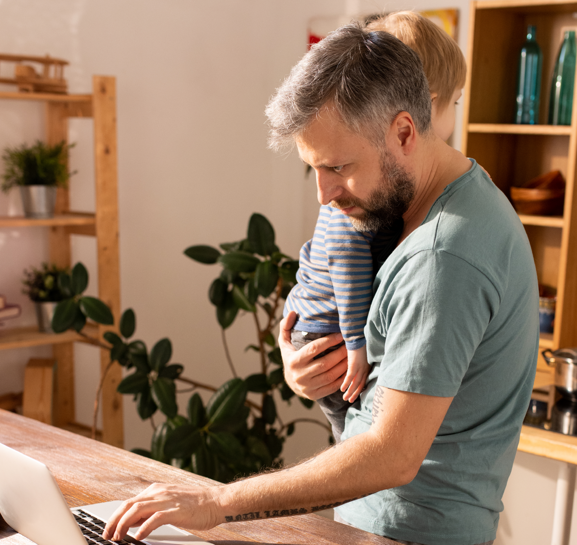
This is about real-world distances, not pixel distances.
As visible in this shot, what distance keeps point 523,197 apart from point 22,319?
2.11m

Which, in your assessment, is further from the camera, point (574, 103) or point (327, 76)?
point (574, 103)

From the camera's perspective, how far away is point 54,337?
2570mm

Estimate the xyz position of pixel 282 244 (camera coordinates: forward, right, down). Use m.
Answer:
(3.54, -0.03, -0.16)

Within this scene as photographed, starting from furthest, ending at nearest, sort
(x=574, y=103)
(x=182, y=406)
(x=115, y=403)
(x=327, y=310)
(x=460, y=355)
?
1. (x=182, y=406)
2. (x=115, y=403)
3. (x=574, y=103)
4. (x=327, y=310)
5. (x=460, y=355)

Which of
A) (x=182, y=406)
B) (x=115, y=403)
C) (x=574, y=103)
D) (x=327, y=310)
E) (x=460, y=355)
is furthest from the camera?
(x=182, y=406)

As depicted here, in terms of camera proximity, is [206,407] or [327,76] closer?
[327,76]

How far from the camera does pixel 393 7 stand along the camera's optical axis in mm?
2875

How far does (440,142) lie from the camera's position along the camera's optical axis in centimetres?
106

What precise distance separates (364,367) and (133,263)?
6.85ft

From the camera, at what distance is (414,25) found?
1.22 meters

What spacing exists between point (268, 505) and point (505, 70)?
2.04 m

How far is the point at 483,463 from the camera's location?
1.04 meters

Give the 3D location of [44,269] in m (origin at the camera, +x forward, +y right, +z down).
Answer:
(2.66, -1.02, -0.01)

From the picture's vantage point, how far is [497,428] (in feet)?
3.43

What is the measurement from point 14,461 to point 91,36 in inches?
93.8

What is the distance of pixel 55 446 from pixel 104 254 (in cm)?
137

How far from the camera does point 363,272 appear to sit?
121 cm

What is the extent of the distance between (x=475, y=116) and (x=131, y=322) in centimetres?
156

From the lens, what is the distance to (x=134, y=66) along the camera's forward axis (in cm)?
297

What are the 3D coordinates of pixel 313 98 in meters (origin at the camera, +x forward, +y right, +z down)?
(0.94, 0.04, -0.26)

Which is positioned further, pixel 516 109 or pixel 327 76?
pixel 516 109

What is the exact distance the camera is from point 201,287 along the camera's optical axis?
335cm
